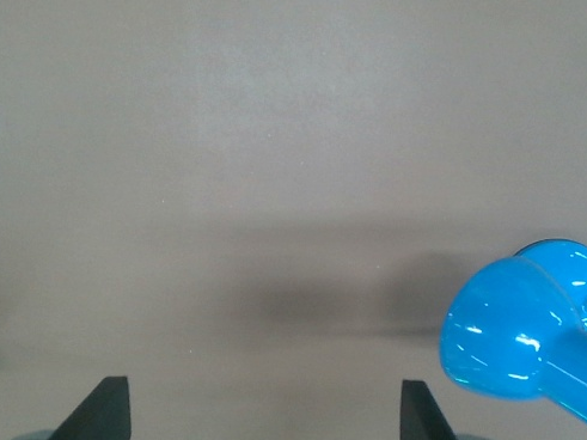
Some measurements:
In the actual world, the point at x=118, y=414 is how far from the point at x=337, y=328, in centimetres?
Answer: 45 cm.
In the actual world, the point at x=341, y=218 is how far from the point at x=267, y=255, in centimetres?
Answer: 10 cm.
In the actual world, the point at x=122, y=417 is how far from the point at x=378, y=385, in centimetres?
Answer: 49 cm.
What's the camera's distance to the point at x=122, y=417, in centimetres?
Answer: 15 cm.
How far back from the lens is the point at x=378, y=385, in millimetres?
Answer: 583 mm.
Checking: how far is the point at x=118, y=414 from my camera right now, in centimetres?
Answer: 14 cm.
